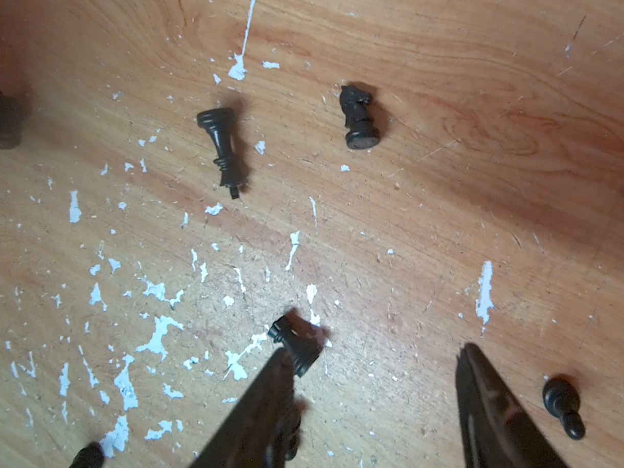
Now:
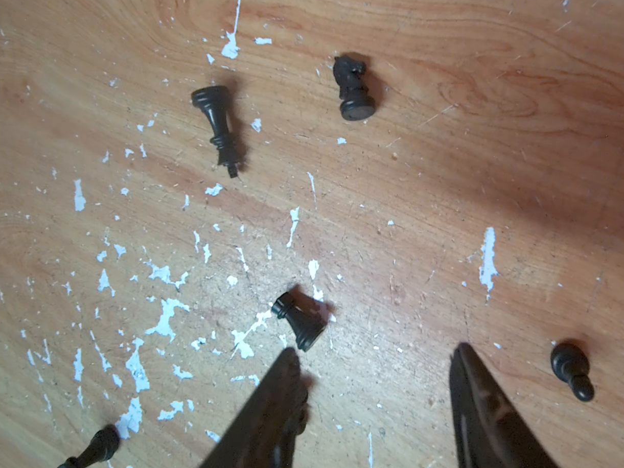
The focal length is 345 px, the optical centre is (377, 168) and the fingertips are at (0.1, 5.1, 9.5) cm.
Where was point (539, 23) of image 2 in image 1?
[542, 67]
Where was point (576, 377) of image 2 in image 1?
[567, 415]
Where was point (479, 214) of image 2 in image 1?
[478, 248]
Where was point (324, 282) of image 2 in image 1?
[321, 307]
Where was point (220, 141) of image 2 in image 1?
[223, 163]
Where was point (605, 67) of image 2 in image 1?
[604, 112]
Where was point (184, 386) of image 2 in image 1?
[173, 406]
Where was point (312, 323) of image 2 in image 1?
[308, 348]
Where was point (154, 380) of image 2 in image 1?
[143, 398]
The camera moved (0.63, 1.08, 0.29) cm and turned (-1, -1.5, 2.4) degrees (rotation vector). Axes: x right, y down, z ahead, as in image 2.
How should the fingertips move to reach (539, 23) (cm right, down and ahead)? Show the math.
Same point in image 1: (542, 67)
Lens distortion: small, but non-square pixels can throw off triangulation
Depth by eye ≈ 15.9 cm
Right of the camera ≈ 7.5 cm
Down from the camera ≈ -6.2 cm
From the fingertips = (right, down, depth) - fingertips = (7.5, -6.2, 15.9) - (0.1, 5.1, 9.5) = (7.4, -11.3, 6.4) cm
Would closing now pinch that exact spot? no
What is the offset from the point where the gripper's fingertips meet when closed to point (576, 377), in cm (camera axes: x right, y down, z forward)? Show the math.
Same point in image 1: (567, 415)
Lens distortion: small, but non-square pixels can throw off triangulation
Depth by eye ≈ 14.4 cm
Right of the camera ≈ 8.4 cm
Down from the camera ≈ 8.2 cm
From the fingertips = (right, down, depth) - fingertips = (8.4, 8.2, 14.4) - (0.1, 5.1, 9.5) = (8.3, 3.1, 4.9) cm
Would closing now pinch that exact spot? no
